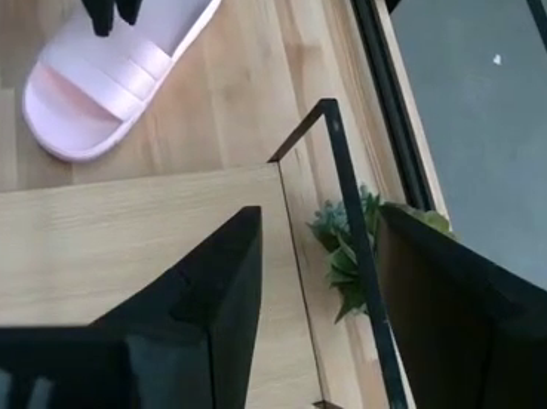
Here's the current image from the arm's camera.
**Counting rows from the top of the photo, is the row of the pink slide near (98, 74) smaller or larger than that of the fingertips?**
The row number is smaller for the pink slide near (98, 74).

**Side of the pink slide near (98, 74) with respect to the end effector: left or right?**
I'm going with left.

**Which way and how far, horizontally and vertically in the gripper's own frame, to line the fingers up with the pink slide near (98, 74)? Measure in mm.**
Shift 167 millimetres left and 33 millimetres down.

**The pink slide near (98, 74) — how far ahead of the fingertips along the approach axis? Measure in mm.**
About 308 millimetres.

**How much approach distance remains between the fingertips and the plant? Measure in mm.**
Estimated 278 millimetres.

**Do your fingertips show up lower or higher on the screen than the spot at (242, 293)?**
In the camera image, the fingertips appear higher than the spot at (242, 293).

